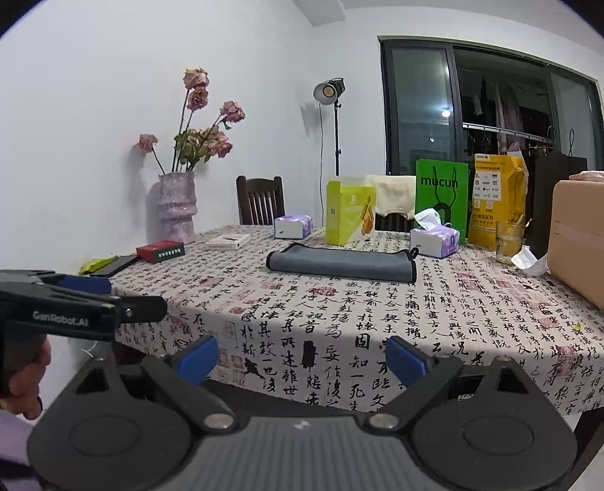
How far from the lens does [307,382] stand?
14.25 inches

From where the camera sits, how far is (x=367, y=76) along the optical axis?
1926 mm

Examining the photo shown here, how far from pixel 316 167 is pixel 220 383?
1999mm

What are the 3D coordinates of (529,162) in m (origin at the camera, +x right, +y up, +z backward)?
(2.581, 1.248, -2.235)

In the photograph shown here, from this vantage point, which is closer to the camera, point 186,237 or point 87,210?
point 87,210

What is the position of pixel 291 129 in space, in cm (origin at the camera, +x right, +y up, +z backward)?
(-8.4, 99.7, -179.2)

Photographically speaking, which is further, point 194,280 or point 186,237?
point 186,237

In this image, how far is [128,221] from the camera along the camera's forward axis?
0.762m

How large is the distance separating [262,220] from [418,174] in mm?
909

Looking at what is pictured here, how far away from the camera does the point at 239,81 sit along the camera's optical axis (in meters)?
1.175

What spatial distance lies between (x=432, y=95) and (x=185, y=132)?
2.216m

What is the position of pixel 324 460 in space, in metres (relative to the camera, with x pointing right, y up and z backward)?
(0.004, -0.035, -0.044)

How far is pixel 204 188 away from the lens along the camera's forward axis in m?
1.095

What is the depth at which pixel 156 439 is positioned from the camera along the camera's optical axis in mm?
44

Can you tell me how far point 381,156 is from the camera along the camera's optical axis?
2.140 meters

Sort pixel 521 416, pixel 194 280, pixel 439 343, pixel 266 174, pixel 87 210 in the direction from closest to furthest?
pixel 521 416 → pixel 439 343 → pixel 194 280 → pixel 87 210 → pixel 266 174

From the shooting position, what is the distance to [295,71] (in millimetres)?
1716

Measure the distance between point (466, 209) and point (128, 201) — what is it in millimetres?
1084

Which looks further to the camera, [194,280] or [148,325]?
[194,280]

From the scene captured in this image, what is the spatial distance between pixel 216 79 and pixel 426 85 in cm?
187.5

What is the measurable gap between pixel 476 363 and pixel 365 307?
0.178 metres

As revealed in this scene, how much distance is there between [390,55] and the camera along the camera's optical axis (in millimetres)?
1866

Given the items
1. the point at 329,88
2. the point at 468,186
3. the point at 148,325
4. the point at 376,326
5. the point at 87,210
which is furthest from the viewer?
the point at 329,88
